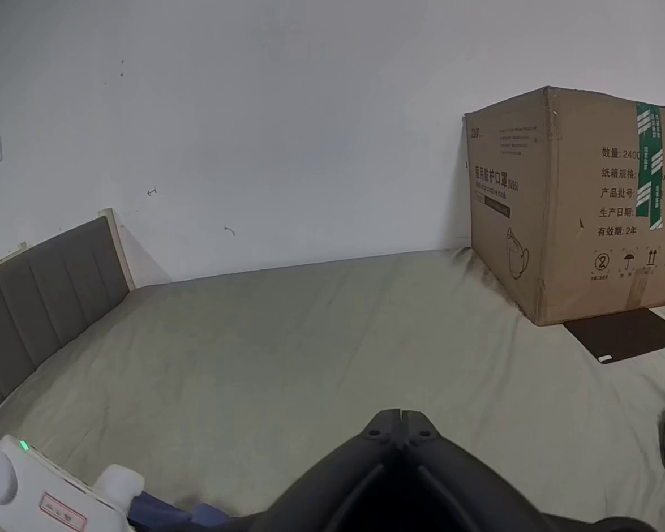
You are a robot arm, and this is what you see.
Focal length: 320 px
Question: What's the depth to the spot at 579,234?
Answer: 0.500 metres

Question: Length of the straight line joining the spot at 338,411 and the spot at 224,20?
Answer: 1.321 metres

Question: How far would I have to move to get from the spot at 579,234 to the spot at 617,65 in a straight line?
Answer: 1.055 metres

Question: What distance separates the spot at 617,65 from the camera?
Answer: 0.782 metres

